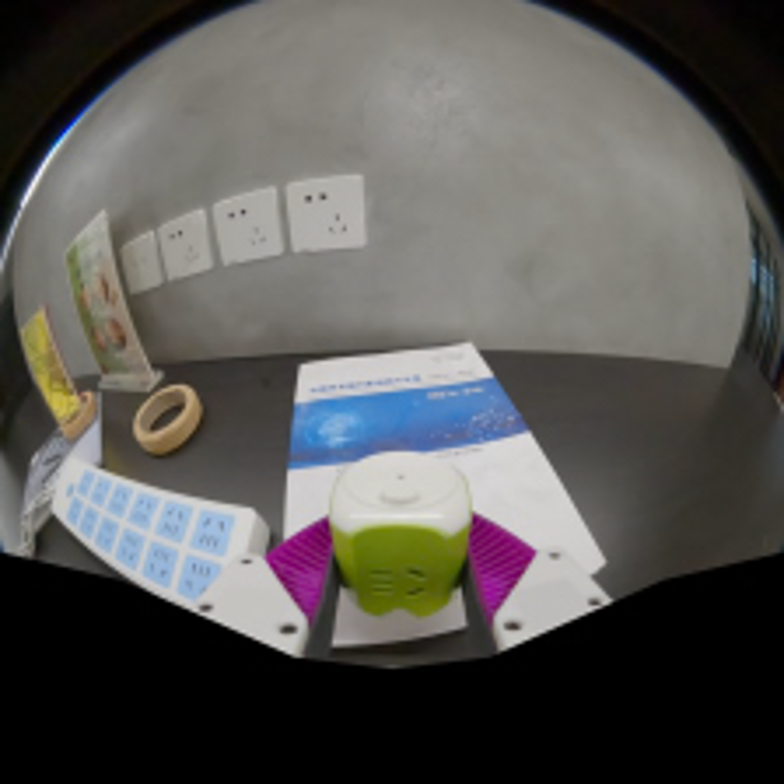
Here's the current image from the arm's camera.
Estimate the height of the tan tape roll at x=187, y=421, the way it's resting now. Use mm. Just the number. 24
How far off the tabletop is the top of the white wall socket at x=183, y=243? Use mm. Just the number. 221
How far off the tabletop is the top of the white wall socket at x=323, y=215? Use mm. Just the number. 221
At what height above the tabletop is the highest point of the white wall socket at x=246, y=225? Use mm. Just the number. 220
